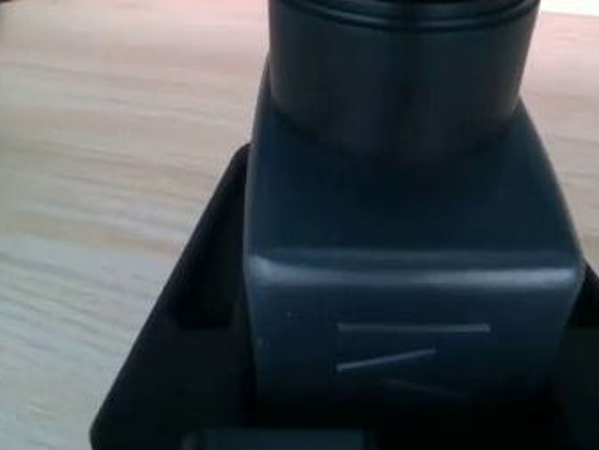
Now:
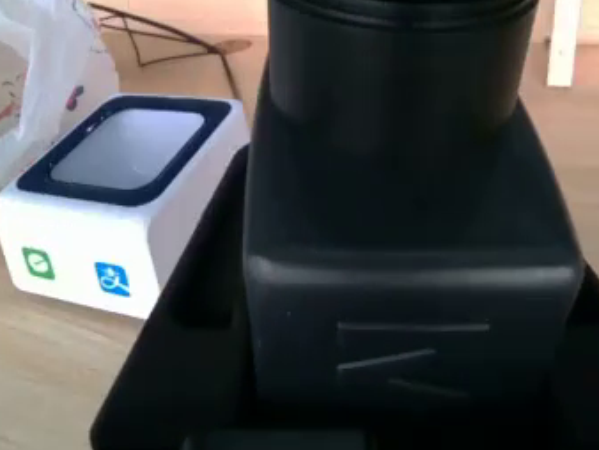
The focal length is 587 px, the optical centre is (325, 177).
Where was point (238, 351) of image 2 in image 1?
on the gripper
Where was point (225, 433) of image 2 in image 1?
on the gripper
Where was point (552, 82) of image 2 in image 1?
hidden
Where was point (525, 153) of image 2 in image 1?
on the gripper
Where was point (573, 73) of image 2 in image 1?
hidden
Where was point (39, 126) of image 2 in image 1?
out of view
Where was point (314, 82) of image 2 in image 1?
on the gripper
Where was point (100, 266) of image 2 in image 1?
out of view
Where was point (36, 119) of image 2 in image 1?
out of view
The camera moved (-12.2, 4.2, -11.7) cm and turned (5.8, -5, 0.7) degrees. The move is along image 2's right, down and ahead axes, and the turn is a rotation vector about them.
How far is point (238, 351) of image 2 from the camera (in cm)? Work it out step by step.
Match in image 1: it moves with the camera, so can't triangulate
Depth by eye ≈ 7.6 cm
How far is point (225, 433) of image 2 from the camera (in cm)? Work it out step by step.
Match in image 1: it moves with the camera, so can't triangulate
Depth by eye ≈ 6.3 cm
